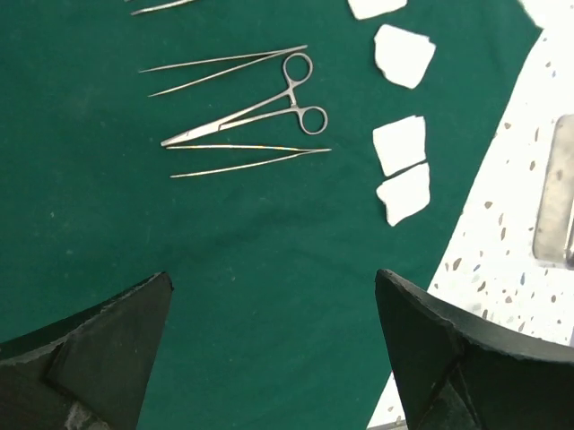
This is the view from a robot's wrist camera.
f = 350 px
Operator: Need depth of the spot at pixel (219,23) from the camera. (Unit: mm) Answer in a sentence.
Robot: In this image, the depth of the spot at pixel (219,23) is roughly 249 millimeters.
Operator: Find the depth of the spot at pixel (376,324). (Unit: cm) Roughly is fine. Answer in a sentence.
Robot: The camera is separated from the spot at pixel (376,324) by 38 centimeters.
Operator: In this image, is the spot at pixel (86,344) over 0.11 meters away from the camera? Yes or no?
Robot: no
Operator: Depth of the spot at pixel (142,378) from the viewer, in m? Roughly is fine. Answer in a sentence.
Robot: From the viewpoint of this photo, the spot at pixel (142,378) is 0.12 meters away.
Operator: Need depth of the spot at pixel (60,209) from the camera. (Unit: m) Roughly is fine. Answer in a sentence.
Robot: The range from the camera to the spot at pixel (60,209) is 0.22 meters.
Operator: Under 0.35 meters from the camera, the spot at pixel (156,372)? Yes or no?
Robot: yes
